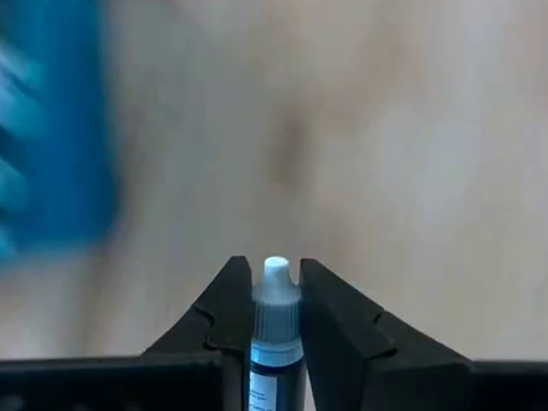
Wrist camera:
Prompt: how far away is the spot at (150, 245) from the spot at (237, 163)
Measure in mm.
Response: 55

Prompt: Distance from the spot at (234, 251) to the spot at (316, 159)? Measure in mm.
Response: 54

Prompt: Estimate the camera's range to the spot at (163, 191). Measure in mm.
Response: 183

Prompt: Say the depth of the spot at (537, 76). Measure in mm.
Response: 167

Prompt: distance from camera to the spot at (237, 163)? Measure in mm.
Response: 180

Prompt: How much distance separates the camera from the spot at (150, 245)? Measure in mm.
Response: 182

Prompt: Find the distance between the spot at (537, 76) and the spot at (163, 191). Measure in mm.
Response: 163

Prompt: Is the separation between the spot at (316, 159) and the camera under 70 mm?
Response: No

